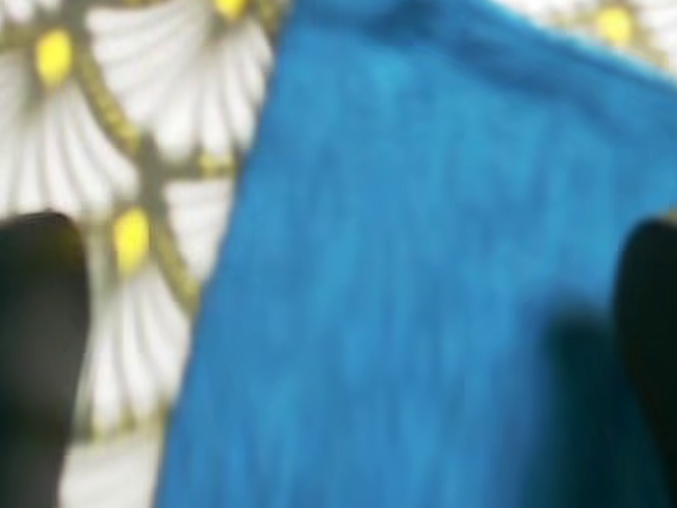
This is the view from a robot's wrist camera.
Could you tell me how far apart pixel 254,401 and pixel 399,15 really are? A rough figure will do.

0.06m

Please report the distance between the lens and pixel 415,13. A rough figure will do.

0.14m

Need to know how much deeper pixel 241,79 is than pixel 8,307. A rough figure will do.

0.05m

